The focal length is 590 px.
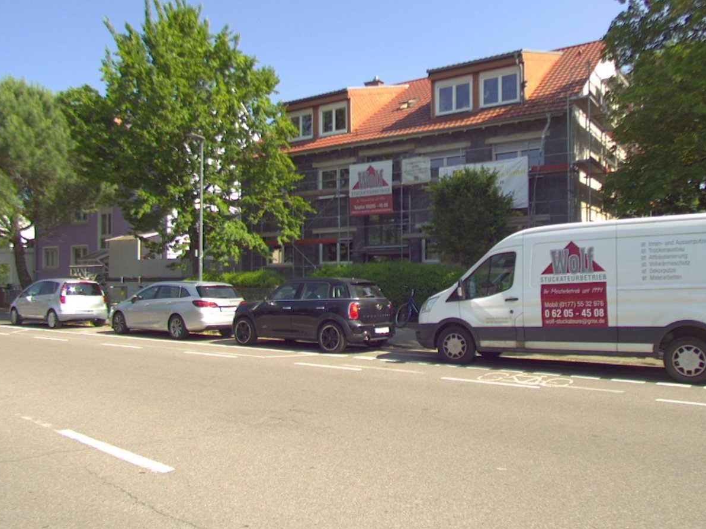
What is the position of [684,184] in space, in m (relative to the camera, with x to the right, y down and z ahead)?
(7.61, -1.77, 13.29)

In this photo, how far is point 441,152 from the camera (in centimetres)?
2302

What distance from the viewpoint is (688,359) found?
334 inches

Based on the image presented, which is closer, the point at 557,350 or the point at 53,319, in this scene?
the point at 557,350

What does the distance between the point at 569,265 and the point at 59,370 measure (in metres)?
8.59

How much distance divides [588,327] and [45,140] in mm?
26023

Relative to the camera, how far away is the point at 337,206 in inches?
1009

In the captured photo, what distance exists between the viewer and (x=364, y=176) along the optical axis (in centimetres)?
2378

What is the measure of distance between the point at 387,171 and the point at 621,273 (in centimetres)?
1494

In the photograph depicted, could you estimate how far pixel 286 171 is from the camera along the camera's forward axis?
78.5 feet

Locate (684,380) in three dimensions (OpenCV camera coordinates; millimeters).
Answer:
(4870, 1651, 8512)

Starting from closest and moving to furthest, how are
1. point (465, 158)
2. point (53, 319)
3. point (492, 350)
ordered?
point (492, 350) → point (53, 319) → point (465, 158)

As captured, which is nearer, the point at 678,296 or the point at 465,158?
the point at 678,296

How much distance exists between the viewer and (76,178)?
91.6ft

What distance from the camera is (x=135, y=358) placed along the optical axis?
11.6 meters

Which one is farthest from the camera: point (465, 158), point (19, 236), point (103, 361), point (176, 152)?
point (19, 236)

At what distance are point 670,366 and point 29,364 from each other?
418 inches

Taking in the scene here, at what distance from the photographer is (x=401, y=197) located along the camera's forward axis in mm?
25412

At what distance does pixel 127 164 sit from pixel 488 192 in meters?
12.6

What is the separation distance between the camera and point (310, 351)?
42.2 ft

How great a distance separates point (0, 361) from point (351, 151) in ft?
55.1

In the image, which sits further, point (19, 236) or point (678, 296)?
point (19, 236)

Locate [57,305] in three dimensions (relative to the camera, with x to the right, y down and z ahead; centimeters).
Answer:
(-906, 122, 1846)
